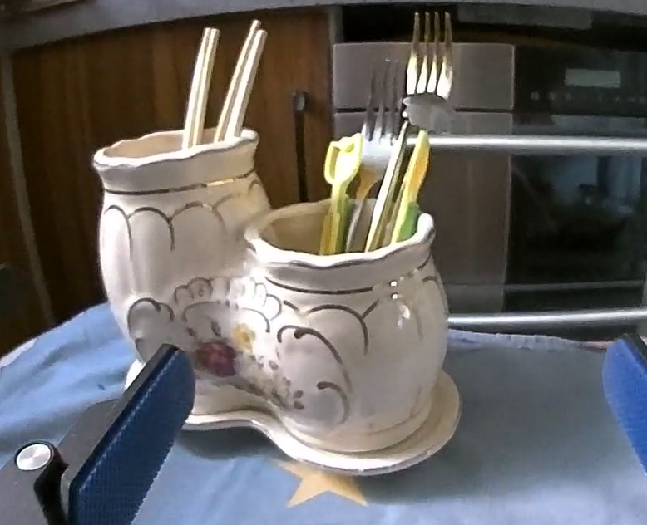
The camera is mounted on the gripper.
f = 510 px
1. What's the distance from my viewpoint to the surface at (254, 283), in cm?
21.1 cm.
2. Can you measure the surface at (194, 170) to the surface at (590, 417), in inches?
9.3 in.
